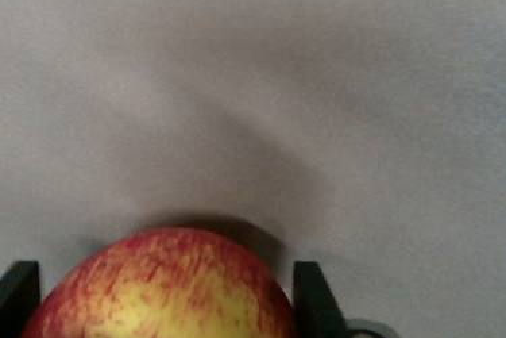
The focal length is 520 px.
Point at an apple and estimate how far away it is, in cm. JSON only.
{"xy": [172, 323], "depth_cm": 11.3}
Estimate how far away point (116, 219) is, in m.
0.166
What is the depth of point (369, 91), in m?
0.143
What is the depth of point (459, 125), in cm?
14.1
